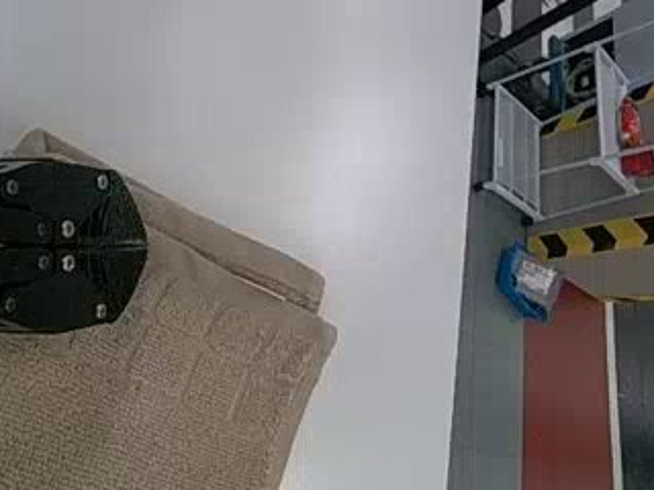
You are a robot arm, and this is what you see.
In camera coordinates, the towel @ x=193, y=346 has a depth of 0.240 m.
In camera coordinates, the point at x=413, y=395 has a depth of 0.357 m.
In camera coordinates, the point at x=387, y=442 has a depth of 0.330 m.
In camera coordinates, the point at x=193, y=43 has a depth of 0.284 m.
